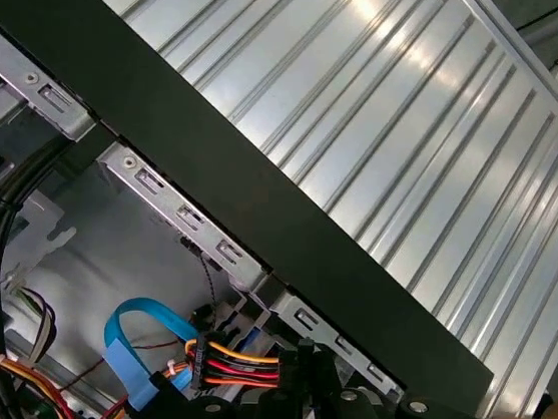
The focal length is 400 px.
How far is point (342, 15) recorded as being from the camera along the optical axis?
1.320ft

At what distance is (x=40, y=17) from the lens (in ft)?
0.49

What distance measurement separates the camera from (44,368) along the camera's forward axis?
29.2cm

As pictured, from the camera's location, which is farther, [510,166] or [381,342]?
[510,166]

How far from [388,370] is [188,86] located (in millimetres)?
160

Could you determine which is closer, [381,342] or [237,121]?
[381,342]

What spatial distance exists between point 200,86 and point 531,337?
45.0 centimetres

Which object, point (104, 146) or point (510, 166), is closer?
point (104, 146)

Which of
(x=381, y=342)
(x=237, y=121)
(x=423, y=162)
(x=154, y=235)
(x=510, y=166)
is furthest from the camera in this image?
(x=510, y=166)

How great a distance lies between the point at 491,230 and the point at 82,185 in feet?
1.37

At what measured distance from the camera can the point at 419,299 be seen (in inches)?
15.96

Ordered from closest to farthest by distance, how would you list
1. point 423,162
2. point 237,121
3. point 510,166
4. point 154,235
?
point 154,235, point 237,121, point 423,162, point 510,166

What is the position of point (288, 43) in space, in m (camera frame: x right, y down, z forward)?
(0.009, -0.160, 0.380)

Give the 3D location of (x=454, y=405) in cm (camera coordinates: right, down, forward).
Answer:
(8.8, 9.8, 19.6)

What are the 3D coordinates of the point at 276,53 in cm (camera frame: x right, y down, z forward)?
(-0.2, -14.9, 37.6)

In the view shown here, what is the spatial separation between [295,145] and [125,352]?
10.60 inches

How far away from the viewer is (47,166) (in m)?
0.17

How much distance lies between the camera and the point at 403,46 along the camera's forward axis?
42.3cm

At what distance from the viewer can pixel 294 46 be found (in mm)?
382

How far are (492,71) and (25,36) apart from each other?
1.579 ft

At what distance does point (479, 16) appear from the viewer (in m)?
0.46

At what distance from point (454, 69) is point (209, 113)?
1.238 feet

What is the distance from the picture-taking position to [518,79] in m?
0.48
